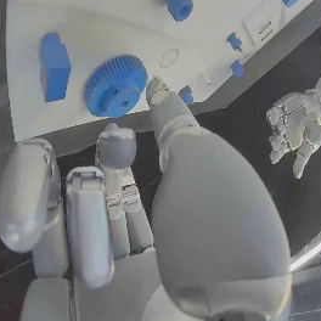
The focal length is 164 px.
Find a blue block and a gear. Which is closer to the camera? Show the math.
Blue block: pixel (55, 65), depth ~ 6.4 cm
Gear: pixel (114, 89), depth ~ 12.3 cm
Compare the depths: 6.4 < 12.3
Closer: blue block
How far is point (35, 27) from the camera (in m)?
0.060
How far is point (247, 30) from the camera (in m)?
0.185
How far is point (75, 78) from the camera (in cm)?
11.0
